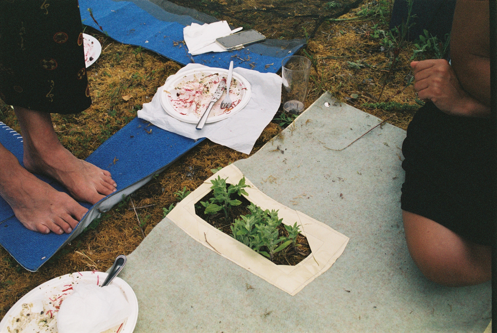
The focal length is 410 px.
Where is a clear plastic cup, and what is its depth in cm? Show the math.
Pixel: (294, 83)
Edges: (292, 113), (296, 55)
Span in the image = √((296 − 292)² + (113 − 55)²) = 58 px
Physical span ≈ 14.7 cm
Distance = focal length × physical span / span in the image = 410 × 14.7 / 58 = 103.9 cm
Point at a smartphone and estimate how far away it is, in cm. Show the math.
Pixel: (240, 39)
Edges: (217, 42), (265, 35)
Span in the image = √((265 − 217)² + (42 − 35)²) = 49 px
Physical span ≈ 14.6 cm
Distance = focal length × physical span / span in the image = 410 × 14.6 / 49 = 122.2 cm
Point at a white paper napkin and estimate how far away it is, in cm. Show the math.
Pixel: (232, 125)
Edges: (139, 117), (279, 105)
Span in the image = √((279 − 139)² + (117 − 105)²) = 141 px
Physical span ≈ 35.1 cm
Distance = focal length × physical span / span in the image = 410 × 35.1 / 141 = 102.1 cm
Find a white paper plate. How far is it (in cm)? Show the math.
Pixel: (200, 73)
Edges: (160, 96), (250, 93)
Span in the image = √((250 − 160)² + (96 − 93)²) = 90 px
Physical span ≈ 23.7 cm
Distance = focal length × physical span / span in the image = 410 × 23.7 / 90 = 108.0 cm
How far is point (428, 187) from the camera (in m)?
0.76
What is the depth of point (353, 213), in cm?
85.4
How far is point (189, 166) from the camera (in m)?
0.97
